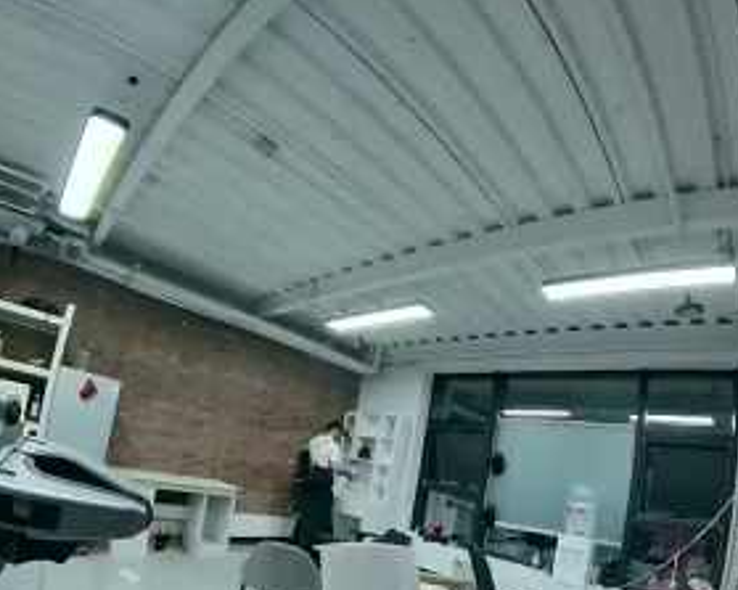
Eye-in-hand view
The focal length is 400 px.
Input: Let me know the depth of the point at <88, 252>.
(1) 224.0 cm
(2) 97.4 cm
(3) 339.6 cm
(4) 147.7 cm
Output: 3
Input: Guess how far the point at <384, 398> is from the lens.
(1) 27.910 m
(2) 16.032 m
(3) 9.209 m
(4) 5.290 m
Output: 4
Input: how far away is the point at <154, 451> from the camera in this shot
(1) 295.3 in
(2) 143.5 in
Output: 2
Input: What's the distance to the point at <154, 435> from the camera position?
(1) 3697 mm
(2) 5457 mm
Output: 1
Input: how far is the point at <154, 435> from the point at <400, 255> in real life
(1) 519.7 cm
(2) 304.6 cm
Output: 2
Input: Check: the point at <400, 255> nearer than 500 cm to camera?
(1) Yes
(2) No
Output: 1
